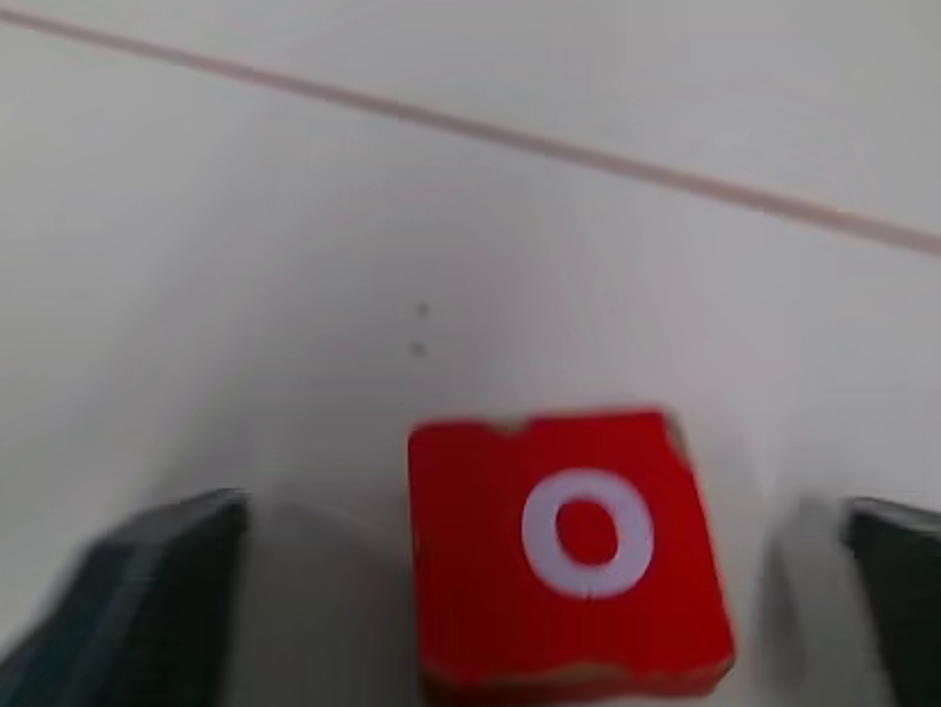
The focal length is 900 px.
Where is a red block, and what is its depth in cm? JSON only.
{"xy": [568, 582], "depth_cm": 9.0}
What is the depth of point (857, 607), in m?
0.101
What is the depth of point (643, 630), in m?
0.087
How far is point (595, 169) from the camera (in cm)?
13.8
